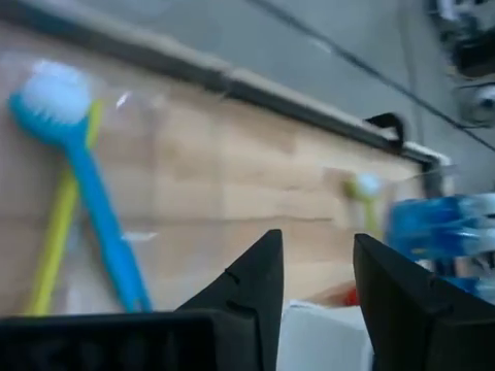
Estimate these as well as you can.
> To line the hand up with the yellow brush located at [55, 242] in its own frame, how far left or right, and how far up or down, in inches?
You'd move 6.8 in left and 2.2 in down.
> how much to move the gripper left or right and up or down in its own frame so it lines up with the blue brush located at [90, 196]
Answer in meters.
Move 0.160 m left and 0.033 m down.
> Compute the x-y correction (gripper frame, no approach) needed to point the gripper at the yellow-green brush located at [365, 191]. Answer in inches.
Go 3.7 in right and 4.4 in down.
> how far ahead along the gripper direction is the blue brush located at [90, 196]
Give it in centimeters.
About 13.1 cm.
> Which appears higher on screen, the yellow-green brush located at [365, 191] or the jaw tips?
The yellow-green brush located at [365, 191] is higher in the image.
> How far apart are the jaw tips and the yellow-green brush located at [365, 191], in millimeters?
It measures 385 mm.
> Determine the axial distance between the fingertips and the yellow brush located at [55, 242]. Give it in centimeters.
Something like 10.2 cm.
